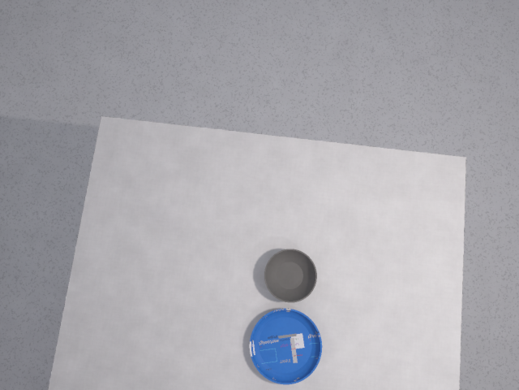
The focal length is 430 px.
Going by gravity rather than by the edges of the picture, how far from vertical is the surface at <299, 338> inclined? ~90°.
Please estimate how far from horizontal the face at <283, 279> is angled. ~0°.
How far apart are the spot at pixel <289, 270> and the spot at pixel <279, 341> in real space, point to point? ~15.9 cm.
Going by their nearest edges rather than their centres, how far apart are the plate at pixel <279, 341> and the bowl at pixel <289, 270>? ~1.7 cm.
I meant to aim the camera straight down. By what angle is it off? ~11°.
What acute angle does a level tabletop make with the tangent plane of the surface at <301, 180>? ~0°.
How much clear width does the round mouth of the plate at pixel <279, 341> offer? ~15.2 cm.
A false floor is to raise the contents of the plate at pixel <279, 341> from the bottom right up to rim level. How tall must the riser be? ~1.8 cm.
